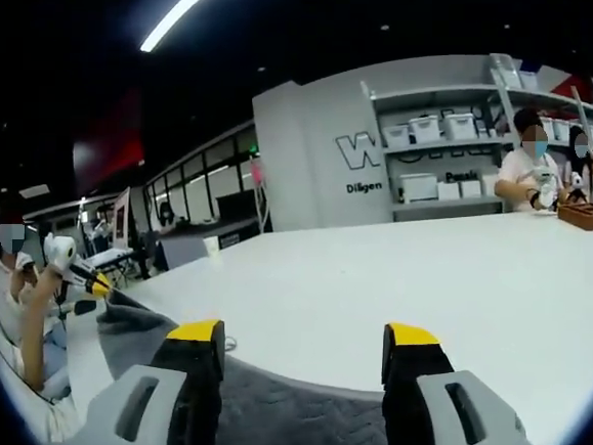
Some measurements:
far object the spot at (223, 295) vs the spot at (271, 341): the spot at (223, 295)
depth to the spot at (306, 314): 14 in
the spot at (311, 204) z-depth: 110 in
viewer distance to the spot at (144, 282): 26 in
the spot at (137, 157) z distance from camera: 23 in
the spot at (382, 85) camera range: 88 in
true distance the spot at (306, 314) to the spot at (382, 85): 115 in
